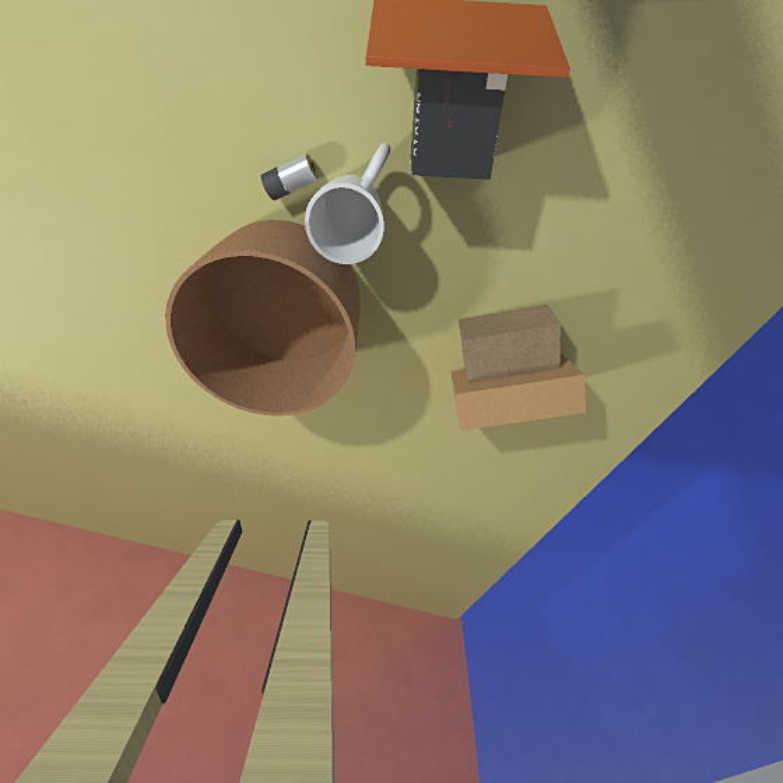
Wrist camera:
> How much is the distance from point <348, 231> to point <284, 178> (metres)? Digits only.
0.080
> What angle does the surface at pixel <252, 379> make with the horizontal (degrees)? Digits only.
88
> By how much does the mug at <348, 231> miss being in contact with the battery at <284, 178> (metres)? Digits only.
0.009
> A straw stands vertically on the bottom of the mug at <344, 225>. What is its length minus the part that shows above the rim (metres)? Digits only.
0.068
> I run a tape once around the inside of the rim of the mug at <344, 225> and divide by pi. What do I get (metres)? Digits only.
0.063
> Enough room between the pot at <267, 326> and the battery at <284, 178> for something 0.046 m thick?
No.
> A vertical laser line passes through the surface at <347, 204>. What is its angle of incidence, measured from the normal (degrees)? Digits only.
0
